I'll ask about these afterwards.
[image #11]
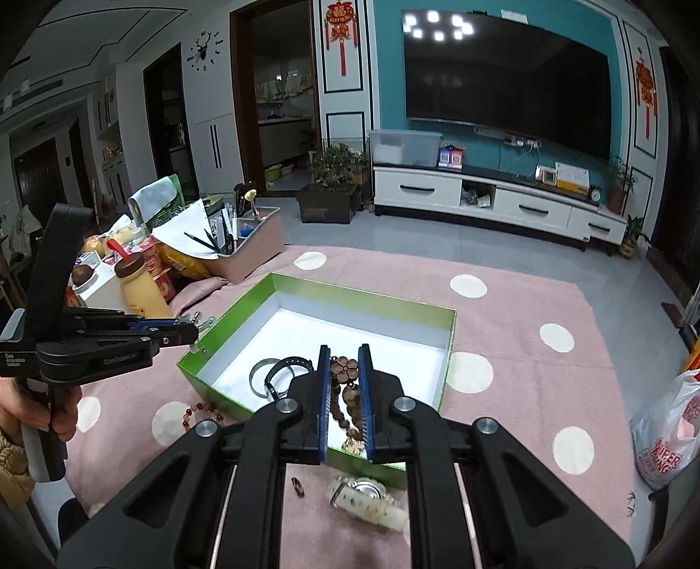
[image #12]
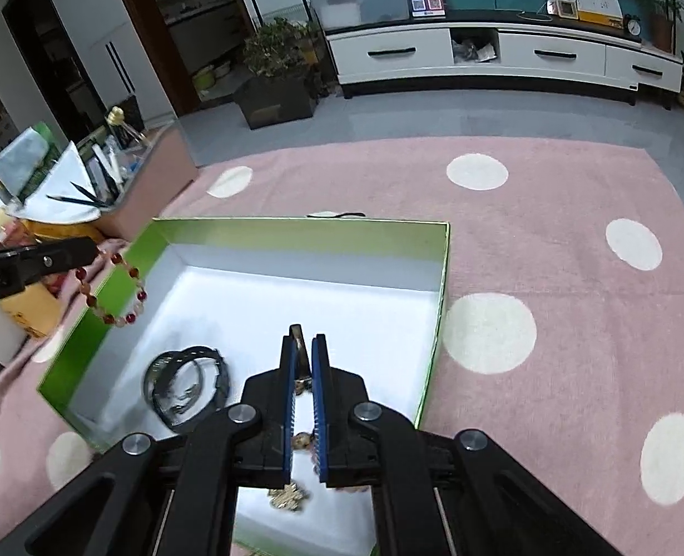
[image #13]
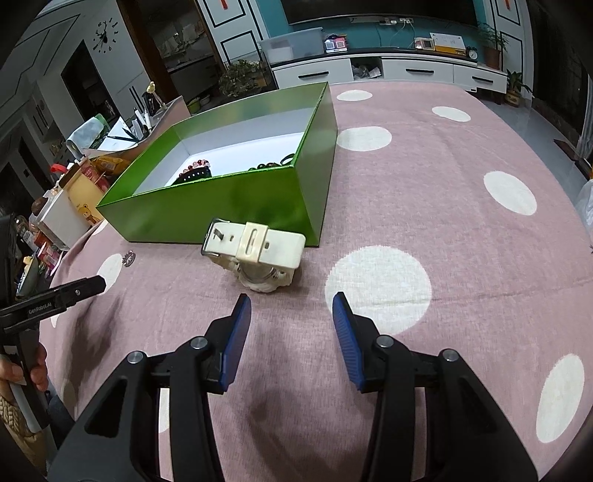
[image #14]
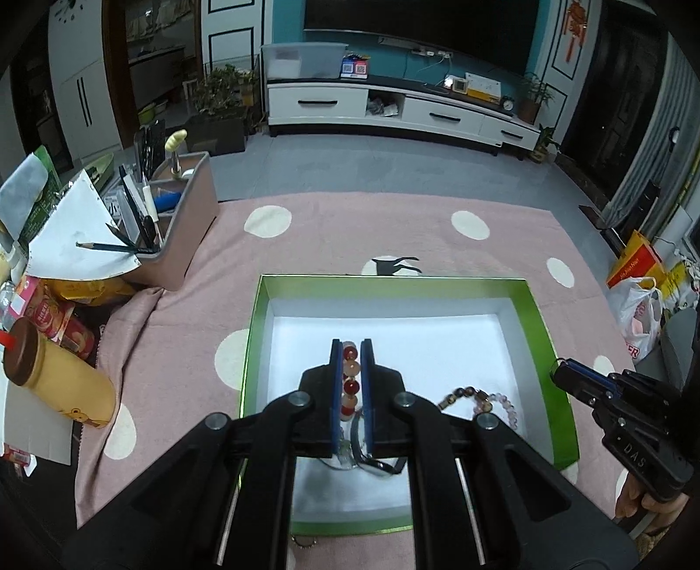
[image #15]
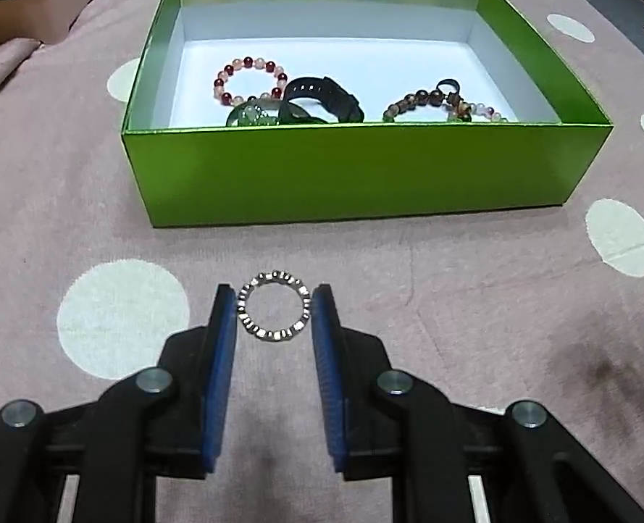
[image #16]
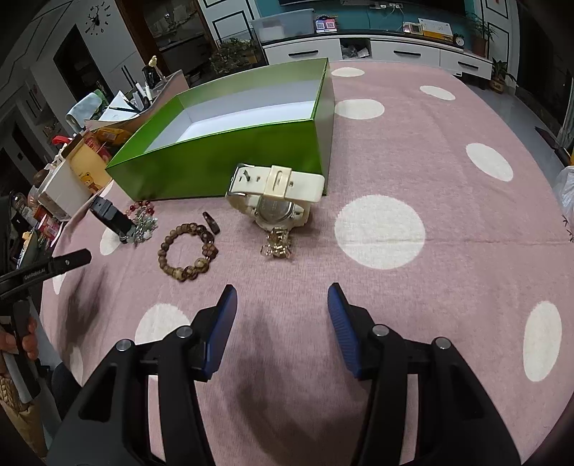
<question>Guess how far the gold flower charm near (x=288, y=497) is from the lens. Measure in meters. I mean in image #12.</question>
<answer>0.18m</answer>
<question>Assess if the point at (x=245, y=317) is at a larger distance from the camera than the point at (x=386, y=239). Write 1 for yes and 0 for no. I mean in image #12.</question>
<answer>1</answer>
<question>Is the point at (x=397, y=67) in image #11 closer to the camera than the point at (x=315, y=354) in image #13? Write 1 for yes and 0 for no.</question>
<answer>0</answer>
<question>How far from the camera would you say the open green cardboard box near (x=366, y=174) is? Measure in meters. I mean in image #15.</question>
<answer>0.23m</answer>
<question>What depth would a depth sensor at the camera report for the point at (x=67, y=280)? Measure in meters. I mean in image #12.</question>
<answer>0.38m</answer>
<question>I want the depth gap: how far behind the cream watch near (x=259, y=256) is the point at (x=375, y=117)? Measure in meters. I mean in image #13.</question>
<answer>0.18m</answer>
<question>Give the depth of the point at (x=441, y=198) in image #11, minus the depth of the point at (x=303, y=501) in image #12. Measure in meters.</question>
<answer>1.49m</answer>
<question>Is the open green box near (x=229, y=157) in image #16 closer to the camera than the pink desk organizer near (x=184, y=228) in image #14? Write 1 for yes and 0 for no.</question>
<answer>1</answer>
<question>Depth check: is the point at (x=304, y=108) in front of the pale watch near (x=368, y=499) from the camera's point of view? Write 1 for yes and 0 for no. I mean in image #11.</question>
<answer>0</answer>
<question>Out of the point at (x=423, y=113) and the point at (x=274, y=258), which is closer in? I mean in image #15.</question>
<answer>the point at (x=274, y=258)</answer>
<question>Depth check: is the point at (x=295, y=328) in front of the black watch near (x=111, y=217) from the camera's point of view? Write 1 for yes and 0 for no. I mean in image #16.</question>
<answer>1</answer>
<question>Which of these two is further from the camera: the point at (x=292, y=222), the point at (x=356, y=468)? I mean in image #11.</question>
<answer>the point at (x=292, y=222)</answer>
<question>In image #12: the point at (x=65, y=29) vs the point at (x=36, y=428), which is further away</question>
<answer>the point at (x=65, y=29)</answer>
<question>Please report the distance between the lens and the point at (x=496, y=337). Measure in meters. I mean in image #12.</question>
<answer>0.23m</answer>
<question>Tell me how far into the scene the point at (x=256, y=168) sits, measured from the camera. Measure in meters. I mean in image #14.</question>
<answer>1.29m</answer>
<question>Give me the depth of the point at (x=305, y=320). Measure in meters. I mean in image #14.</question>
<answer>0.28m</answer>
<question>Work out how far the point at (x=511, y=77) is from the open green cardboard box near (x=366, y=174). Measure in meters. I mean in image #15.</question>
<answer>0.19m</answer>
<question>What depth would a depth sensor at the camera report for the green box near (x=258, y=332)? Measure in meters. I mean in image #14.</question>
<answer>0.21m</answer>
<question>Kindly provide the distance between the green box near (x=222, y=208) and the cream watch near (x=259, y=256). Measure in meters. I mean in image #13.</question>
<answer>0.06m</answer>
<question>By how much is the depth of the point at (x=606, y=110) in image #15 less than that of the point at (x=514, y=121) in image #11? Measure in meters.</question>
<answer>1.01m</answer>
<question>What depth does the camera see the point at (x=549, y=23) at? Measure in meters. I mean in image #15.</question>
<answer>0.44m</answer>
